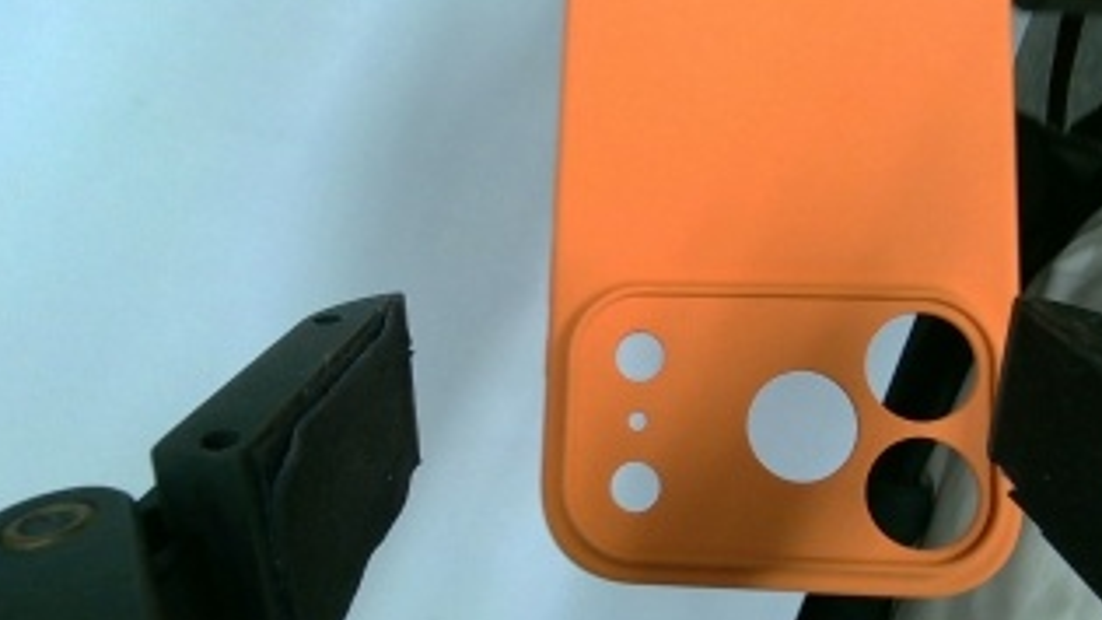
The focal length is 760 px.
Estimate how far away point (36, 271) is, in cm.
21.6
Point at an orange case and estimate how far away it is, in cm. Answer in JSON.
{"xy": [785, 204], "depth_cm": 12.2}
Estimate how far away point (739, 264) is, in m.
0.121
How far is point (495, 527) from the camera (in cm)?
24.6
